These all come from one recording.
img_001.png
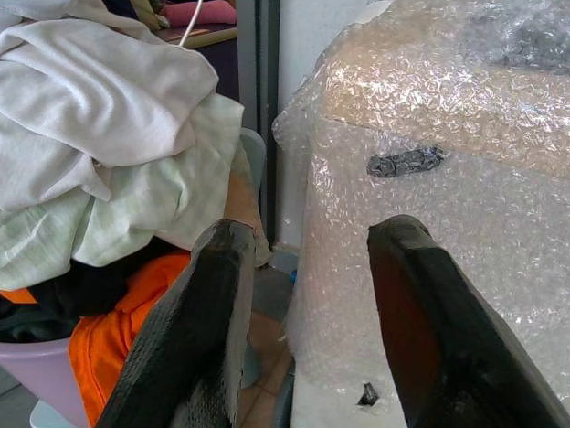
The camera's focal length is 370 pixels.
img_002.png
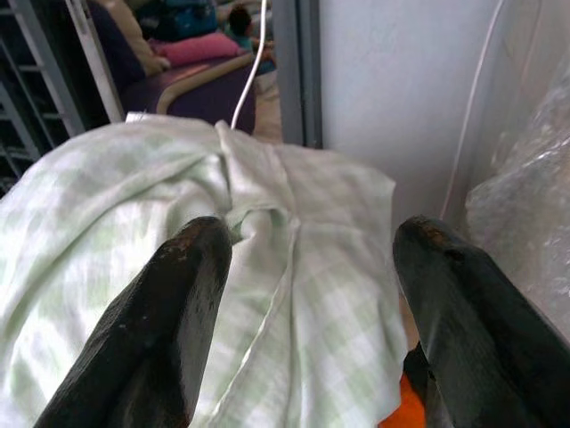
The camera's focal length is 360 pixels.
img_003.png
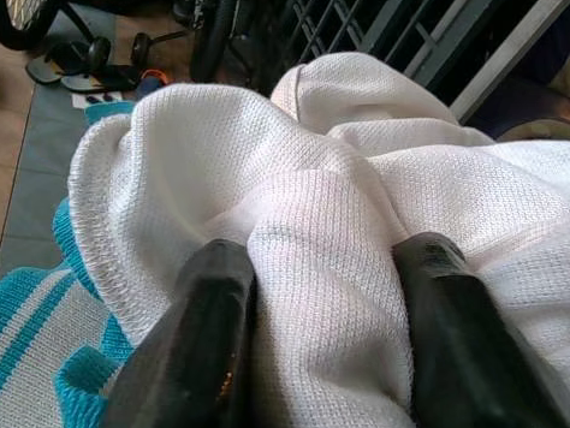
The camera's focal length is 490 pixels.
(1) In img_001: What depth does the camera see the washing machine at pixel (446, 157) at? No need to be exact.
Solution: 27 cm
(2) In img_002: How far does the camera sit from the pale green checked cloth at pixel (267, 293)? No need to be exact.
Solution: 19 cm
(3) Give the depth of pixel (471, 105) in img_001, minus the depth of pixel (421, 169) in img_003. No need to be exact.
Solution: 14 cm
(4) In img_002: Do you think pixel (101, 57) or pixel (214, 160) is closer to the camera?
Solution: Pixel (214, 160)
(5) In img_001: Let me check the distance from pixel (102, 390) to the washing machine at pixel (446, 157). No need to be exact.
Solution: 36 cm
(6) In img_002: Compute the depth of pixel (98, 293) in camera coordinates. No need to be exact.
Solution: 17 cm
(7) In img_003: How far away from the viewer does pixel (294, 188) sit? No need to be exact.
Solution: 9 cm
